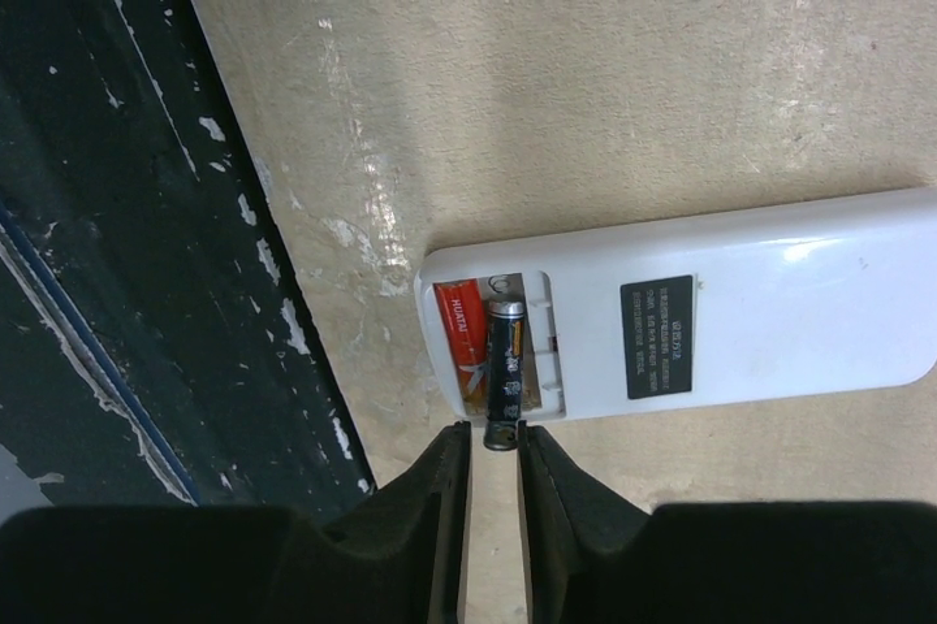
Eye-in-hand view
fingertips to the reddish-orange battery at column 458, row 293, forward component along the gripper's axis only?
It's 16 millimetres.
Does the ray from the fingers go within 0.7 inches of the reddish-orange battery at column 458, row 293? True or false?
False
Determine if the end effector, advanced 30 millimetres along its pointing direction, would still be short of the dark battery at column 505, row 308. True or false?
False
